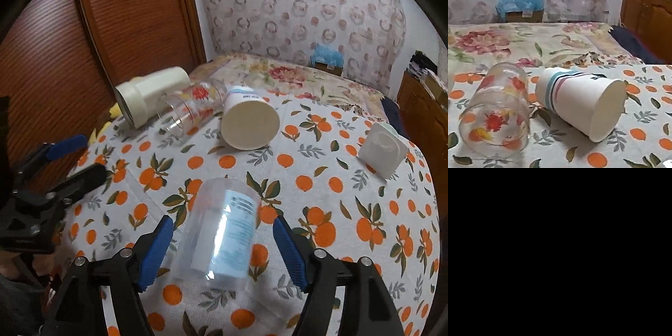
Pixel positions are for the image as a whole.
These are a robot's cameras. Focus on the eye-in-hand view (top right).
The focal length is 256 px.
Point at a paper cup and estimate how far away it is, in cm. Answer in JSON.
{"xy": [582, 100], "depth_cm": 24.3}
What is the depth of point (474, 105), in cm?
22.5
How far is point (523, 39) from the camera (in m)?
1.221
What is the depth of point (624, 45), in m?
1.266
